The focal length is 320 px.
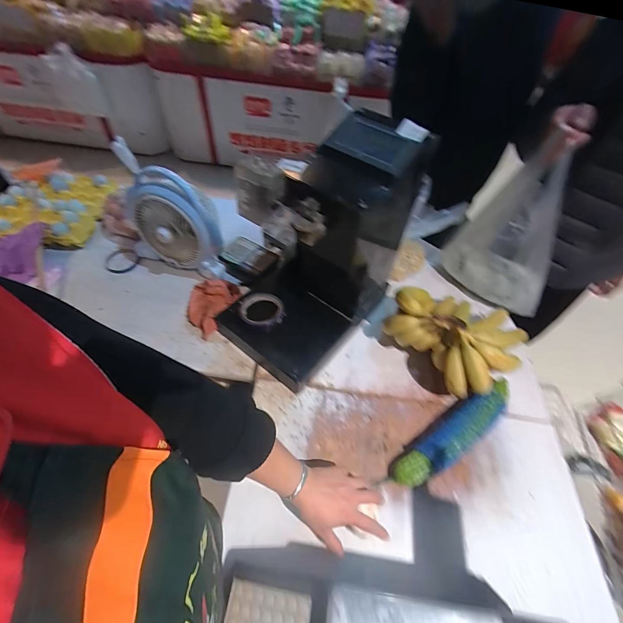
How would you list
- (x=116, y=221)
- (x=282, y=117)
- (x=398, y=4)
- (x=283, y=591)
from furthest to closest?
(x=282, y=117) > (x=398, y=4) > (x=116, y=221) > (x=283, y=591)

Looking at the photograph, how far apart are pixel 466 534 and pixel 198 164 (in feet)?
8.728

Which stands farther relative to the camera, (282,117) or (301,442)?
(282,117)

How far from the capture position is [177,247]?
2.576 feet

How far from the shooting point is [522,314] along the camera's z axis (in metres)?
0.783

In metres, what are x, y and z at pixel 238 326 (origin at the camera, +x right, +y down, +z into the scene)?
(-0.156, 0.031, 0.689)

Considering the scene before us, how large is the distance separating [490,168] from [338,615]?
1139 millimetres

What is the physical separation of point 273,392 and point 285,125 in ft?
6.924

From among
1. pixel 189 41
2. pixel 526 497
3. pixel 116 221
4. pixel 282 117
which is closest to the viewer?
pixel 526 497

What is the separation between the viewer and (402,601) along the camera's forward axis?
1.217ft

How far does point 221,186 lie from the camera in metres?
2.300

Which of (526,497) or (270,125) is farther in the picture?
(270,125)

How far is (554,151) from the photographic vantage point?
0.567 m

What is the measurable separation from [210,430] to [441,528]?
44.6 cm

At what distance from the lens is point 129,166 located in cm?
84.4

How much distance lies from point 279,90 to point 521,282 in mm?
1908

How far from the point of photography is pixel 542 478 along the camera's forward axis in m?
0.582

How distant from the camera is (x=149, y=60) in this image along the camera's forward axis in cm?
203.1

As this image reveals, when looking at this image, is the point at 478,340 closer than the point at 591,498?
Yes

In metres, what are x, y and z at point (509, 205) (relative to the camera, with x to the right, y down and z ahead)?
(0.413, -0.221, 0.668)

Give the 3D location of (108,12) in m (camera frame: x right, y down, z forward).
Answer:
(-1.199, -1.763, 1.884)

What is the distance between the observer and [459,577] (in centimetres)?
49.5

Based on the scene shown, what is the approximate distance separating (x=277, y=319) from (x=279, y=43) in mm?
1772
